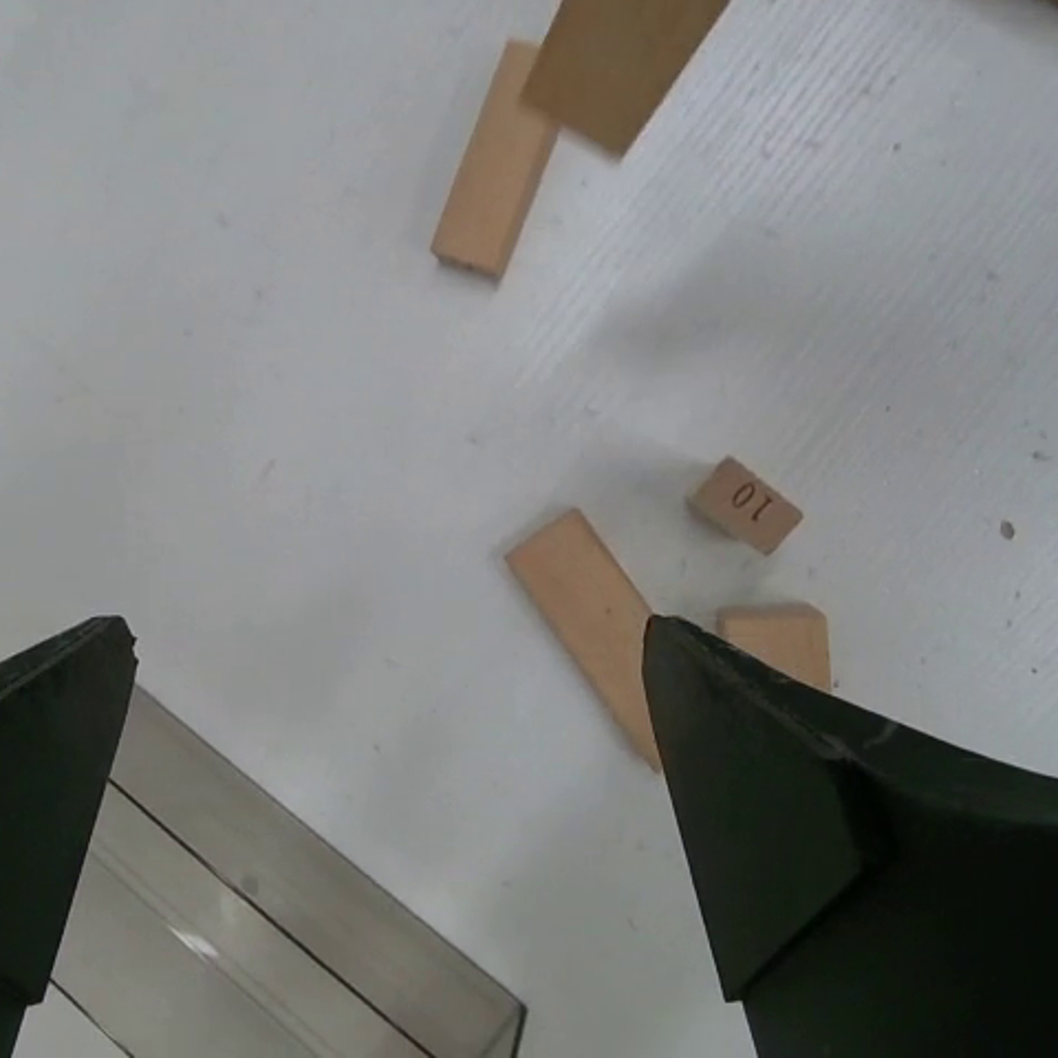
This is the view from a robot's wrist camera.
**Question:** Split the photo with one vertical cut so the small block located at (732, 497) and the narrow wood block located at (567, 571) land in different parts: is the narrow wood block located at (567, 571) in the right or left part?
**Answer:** left

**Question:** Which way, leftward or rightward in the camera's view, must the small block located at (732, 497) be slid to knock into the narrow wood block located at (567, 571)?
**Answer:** leftward

